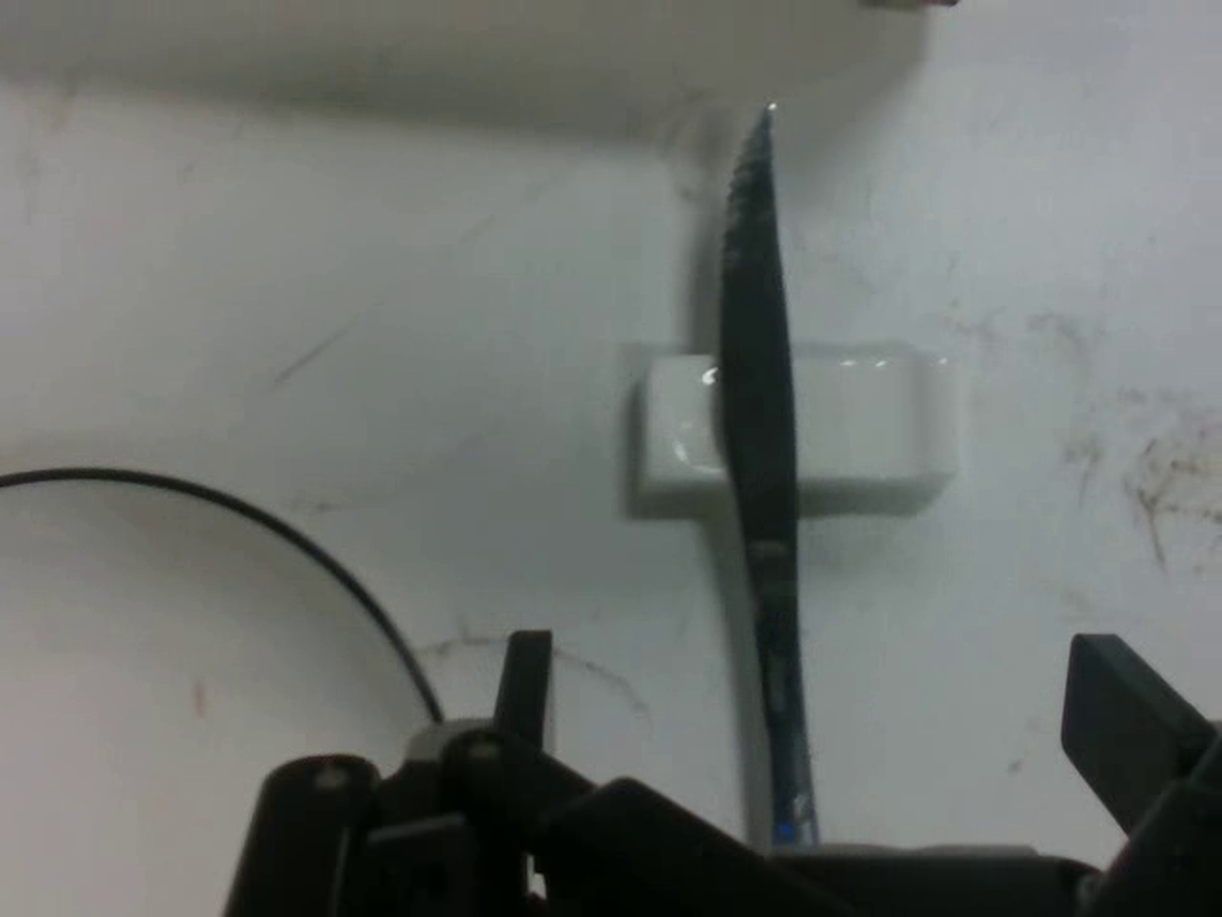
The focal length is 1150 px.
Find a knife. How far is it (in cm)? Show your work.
Pixel: (753, 362)
Endpoints: (730, 479), (794, 475)
Apparent span = sqrt((794 - 730)^2 + (479 - 475)^2) = 64 px
Actual span ≈ 1.5 cm
Distance = focal length * actual span / apparent span = 1150 * 1.5 / 64 = 27.0 cm
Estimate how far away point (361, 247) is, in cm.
29.9
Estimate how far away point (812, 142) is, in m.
0.304
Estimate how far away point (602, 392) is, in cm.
28.9
